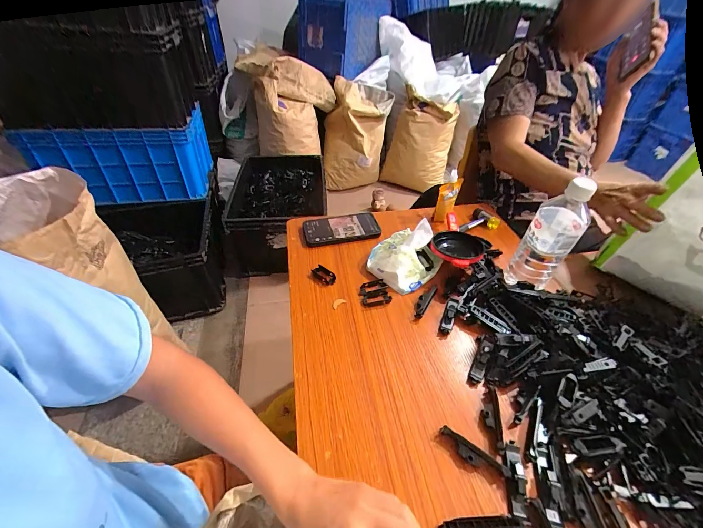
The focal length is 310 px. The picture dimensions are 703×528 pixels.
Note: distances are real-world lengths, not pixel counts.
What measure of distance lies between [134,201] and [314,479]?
1.560 metres

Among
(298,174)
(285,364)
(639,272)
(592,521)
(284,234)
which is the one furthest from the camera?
(298,174)

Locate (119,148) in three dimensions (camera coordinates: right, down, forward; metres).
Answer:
(-0.966, -0.478, 1.279)

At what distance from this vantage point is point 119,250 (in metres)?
0.873

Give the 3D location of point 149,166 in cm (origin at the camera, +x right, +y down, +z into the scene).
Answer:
(-88.7, -42.9, 135.2)

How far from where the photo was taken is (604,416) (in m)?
0.371

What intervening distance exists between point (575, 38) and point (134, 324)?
1023mm

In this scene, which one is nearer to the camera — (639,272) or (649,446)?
(649,446)

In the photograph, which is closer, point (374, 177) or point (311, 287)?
point (311, 287)

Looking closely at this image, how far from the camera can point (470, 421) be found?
15.40 inches

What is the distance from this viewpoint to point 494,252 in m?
0.616

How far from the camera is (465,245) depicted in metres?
0.627

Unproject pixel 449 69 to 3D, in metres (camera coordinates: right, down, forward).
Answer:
(0.769, -1.520, 2.411)

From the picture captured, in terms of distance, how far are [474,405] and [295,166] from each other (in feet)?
5.293

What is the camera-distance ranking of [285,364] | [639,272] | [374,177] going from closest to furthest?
[639,272], [285,364], [374,177]

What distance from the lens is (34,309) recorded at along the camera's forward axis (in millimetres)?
212

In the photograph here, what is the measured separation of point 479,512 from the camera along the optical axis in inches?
12.70

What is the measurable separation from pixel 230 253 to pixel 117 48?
89.1 cm

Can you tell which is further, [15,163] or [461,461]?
[15,163]

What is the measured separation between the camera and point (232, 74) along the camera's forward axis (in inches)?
89.09

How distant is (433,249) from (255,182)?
54.78 inches

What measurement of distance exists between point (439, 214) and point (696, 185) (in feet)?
1.300

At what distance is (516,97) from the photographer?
0.735 metres
